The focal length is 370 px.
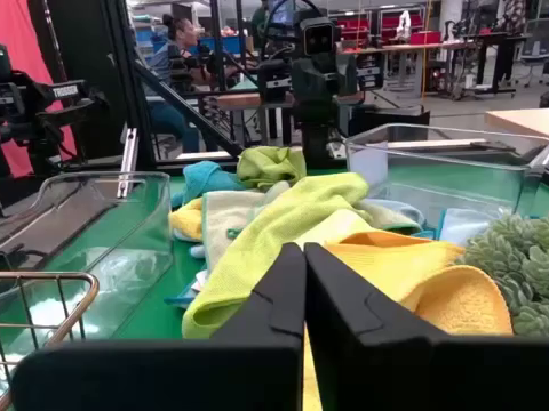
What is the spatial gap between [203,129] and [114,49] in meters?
0.219

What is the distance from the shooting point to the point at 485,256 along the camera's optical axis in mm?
209

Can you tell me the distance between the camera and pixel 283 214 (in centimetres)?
38.4

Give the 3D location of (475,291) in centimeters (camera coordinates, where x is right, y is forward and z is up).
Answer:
(9.8, 18.4, -4.2)

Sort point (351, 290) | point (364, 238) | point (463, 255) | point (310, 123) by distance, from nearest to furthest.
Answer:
1. point (351, 290)
2. point (463, 255)
3. point (364, 238)
4. point (310, 123)

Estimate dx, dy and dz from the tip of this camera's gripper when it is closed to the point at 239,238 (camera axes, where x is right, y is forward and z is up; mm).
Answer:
(-43, 272, -15)

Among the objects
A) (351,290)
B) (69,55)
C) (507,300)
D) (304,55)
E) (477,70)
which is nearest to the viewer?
(351,290)

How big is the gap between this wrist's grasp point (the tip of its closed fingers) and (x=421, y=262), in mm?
150

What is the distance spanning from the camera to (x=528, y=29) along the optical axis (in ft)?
13.171

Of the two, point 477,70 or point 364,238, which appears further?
point 477,70

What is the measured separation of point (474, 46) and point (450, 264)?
4795mm

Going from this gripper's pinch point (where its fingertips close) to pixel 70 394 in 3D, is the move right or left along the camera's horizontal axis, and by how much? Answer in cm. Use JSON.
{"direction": "left", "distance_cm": 2.7}

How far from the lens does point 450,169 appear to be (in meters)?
0.467

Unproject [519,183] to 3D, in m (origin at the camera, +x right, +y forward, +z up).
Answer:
(0.282, 0.433, 0.026)

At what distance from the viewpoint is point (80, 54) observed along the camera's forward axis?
3.053m

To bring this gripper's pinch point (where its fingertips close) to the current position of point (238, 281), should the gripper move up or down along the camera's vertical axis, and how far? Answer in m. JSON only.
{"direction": "down", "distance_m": 0.050}

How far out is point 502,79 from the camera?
4150 mm

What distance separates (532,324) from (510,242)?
5.3 centimetres

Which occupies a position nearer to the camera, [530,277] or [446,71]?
[530,277]

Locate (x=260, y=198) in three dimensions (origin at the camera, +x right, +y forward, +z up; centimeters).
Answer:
(-2.1, 52.5, 1.0)

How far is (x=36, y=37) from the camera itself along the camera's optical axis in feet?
9.403

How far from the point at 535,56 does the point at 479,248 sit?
495.7 cm

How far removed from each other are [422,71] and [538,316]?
15.723 feet

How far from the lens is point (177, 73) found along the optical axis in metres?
3.050

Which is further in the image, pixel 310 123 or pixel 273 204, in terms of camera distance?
pixel 310 123

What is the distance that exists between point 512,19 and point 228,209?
15.983 ft

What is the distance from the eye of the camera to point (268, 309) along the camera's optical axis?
0.221 ft
